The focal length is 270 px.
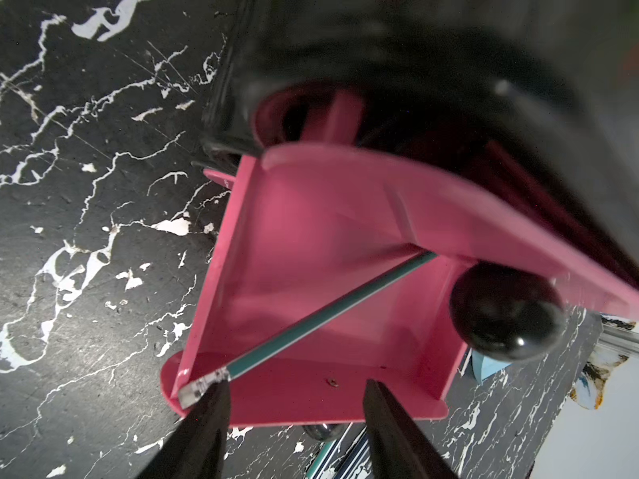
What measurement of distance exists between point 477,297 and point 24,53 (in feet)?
0.77

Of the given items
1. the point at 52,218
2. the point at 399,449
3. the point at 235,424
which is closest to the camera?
the point at 399,449

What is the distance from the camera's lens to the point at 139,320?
0.561 feet

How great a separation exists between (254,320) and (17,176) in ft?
0.48

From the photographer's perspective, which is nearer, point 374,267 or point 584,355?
point 374,267

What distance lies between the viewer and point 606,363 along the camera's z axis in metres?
0.62

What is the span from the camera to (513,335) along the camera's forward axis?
0.09 meters

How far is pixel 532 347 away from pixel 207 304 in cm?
10.7

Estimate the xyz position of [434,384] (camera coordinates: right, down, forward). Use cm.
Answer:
(7.7, 9.2, 18.8)

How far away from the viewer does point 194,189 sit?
17.8 centimetres

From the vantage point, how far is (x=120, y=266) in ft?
0.53

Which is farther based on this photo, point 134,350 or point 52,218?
point 134,350

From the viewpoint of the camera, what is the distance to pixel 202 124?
175mm

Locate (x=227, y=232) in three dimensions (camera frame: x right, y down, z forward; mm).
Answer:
(-34, -2, 95)

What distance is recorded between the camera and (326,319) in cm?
12.9

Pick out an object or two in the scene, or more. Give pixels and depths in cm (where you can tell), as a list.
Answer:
- pink drawer (300, 232)
- teal pencil (325, 314): 12.9 cm

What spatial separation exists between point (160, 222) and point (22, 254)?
0.236ft

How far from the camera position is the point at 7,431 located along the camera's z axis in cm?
14.3
